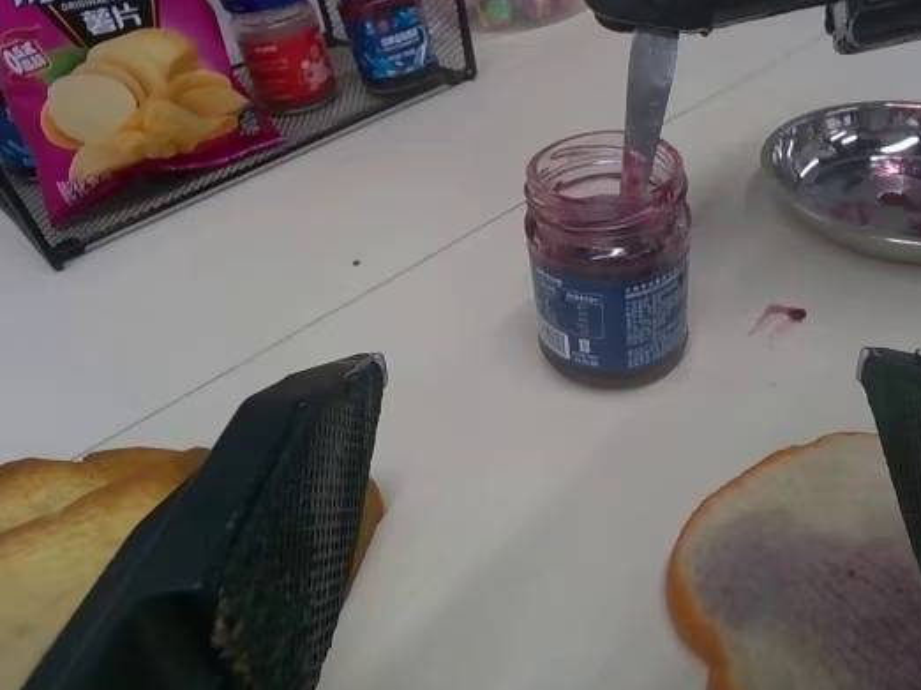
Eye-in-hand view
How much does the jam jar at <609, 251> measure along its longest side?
In the real world, the longest dimension of the jam jar at <609, 251> is about 8.8 cm.
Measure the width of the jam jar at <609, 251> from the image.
Measured across, the jam jar at <609, 251> comes to 5.1 cm.
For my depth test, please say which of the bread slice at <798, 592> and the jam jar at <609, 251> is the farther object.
Comparing how far the bread slice at <798, 592> and the jam jar at <609, 251> are from the camera, the farther is the jam jar.
